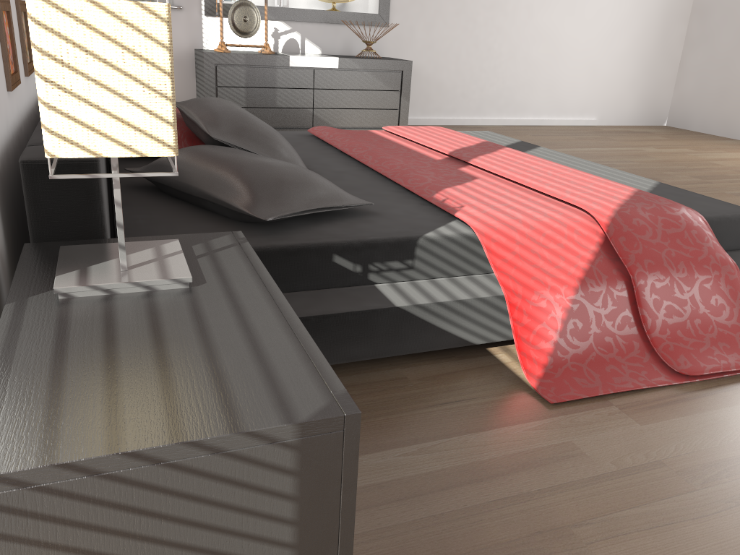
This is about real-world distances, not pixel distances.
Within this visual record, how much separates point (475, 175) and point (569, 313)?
0.84 metres

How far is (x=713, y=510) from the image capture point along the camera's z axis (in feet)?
4.04

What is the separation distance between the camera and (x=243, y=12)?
16.1ft

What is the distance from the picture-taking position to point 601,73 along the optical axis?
671 centimetres

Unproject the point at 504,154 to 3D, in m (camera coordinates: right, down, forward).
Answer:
(0.58, -0.53, 2.75)

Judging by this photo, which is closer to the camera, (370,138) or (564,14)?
(370,138)

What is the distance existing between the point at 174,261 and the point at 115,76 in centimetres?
32

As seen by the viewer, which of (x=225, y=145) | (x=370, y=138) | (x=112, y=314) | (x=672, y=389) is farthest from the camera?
(x=370, y=138)

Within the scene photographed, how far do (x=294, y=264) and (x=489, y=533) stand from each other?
798mm

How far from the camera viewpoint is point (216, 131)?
209cm

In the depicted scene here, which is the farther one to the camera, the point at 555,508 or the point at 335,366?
the point at 335,366

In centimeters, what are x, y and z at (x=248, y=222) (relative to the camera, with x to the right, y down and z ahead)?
(-34, -15, 177)

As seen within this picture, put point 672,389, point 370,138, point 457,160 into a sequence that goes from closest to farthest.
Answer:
1. point 672,389
2. point 457,160
3. point 370,138

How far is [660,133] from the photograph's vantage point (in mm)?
6602

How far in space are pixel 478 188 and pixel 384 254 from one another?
0.65 meters

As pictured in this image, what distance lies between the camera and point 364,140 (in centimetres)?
299

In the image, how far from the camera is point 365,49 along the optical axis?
537 centimetres

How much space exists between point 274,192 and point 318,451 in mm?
1093

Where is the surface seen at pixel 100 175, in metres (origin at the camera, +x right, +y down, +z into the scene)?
(-0.39, -0.15, 0.93)

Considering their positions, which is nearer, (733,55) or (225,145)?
(225,145)

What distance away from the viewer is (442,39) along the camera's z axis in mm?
5939

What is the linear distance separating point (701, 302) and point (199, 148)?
1.56 m

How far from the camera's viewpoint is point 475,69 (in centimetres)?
617
